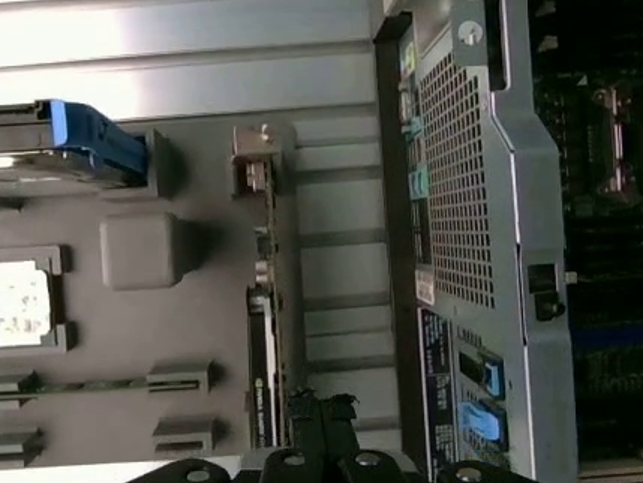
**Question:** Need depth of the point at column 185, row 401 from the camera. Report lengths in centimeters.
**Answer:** I'd say 35.9 cm.

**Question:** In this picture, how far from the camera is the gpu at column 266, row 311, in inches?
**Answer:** The camera is 11.4 in from the gpu at column 266, row 311.

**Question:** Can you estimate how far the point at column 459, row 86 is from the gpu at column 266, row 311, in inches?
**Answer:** It comes to 5.4 in.

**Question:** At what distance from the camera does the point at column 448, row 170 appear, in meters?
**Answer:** About 0.281 m.

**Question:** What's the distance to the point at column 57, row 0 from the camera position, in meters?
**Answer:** Its depth is about 0.357 m.

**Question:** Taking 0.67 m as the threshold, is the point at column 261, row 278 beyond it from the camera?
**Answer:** no

